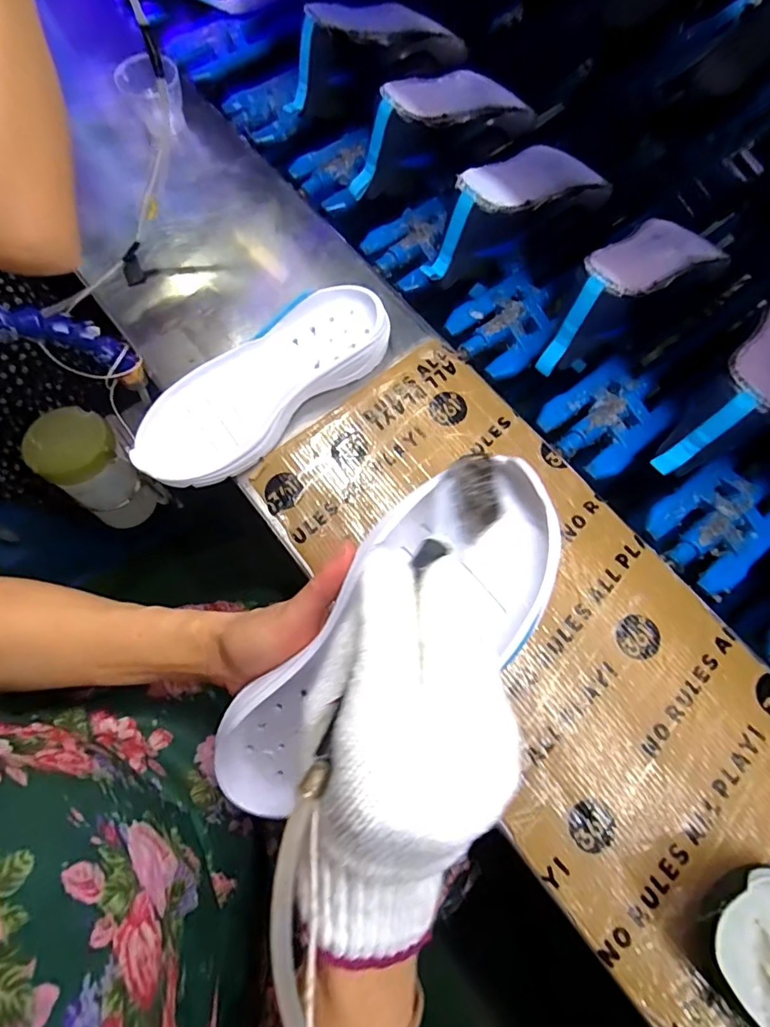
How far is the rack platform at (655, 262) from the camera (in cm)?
46.6
